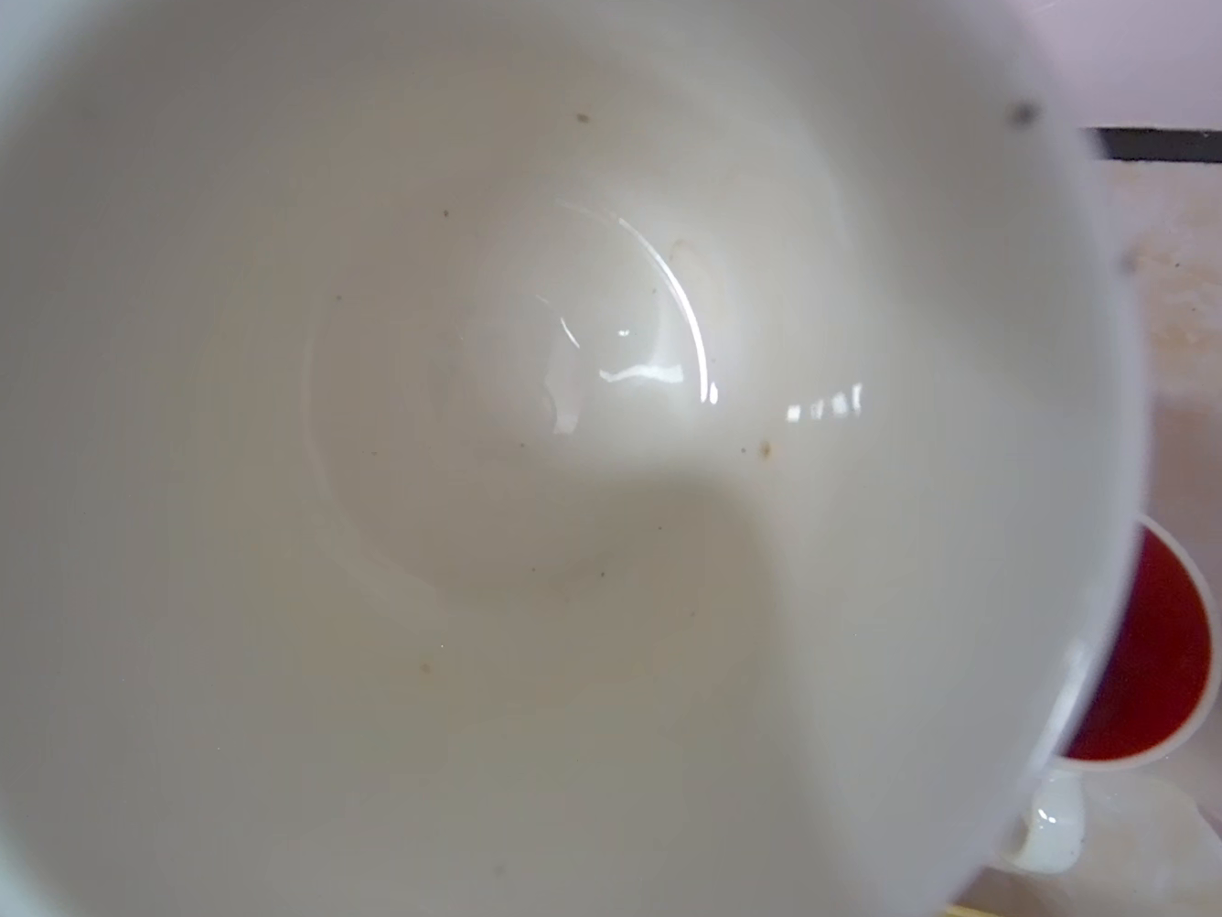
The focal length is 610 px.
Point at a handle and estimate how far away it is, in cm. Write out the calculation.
Pixel: (1047, 836)
Endpoints: (1029, 872), (1081, 780)
Size in the image = √((1081 − 1029)² + (872 − 780)²) = 106 px
True size ≈ 3.3 cm
Depth = focal length × true size / size in the image = 610 × 3.3 / 106 = 19.0 cm
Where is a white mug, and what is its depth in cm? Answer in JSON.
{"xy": [1139, 721], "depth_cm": 19.4}
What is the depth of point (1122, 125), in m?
0.35
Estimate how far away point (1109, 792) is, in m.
0.24
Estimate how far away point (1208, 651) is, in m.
0.19
